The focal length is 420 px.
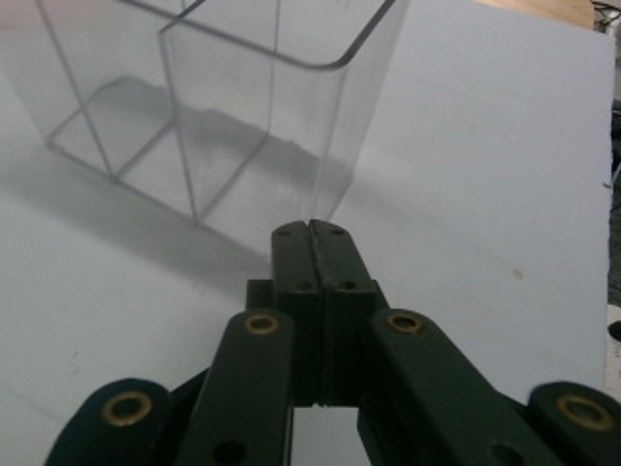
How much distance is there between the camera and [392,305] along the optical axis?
0.155 m

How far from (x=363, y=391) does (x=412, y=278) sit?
90 mm

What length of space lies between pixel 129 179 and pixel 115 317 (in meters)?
0.059

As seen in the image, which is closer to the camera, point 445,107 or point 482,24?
point 445,107

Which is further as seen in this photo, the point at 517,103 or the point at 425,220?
the point at 517,103

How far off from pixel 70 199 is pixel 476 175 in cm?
17.4

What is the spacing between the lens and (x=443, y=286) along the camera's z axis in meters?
0.163

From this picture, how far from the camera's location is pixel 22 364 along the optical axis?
127mm

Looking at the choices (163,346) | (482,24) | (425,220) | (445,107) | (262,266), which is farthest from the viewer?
(482,24)

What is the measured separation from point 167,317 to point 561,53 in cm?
26.0

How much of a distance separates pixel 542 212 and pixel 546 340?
0.058 m

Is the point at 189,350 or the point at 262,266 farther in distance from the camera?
the point at 262,266

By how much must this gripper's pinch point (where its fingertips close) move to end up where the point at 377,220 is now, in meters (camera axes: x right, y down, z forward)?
(0.029, -0.012, 0.062)

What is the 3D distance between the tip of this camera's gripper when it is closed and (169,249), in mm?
67

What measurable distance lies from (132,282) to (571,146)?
208mm

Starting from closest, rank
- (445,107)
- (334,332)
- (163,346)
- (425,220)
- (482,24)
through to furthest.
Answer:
(334,332) → (163,346) → (425,220) → (445,107) → (482,24)

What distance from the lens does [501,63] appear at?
9.61 inches

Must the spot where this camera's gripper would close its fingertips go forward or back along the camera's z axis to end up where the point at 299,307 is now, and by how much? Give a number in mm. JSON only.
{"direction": "back", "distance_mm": 34}

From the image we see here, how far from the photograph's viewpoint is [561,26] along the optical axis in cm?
27.2

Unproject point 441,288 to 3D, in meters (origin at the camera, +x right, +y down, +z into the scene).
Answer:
(0.048, 0.021, 0.162)

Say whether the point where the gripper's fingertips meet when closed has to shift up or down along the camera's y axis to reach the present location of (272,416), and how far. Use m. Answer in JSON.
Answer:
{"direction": "down", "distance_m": 0.017}

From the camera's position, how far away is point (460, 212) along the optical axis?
18.3 centimetres

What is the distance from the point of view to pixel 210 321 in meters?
0.143

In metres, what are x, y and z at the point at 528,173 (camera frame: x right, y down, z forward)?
(0.097, -0.027, 0.200)

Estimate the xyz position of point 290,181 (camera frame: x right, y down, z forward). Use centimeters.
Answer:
(-0.6, -1.4, 11.8)

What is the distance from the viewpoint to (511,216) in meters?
0.185

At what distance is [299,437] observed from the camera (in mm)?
127
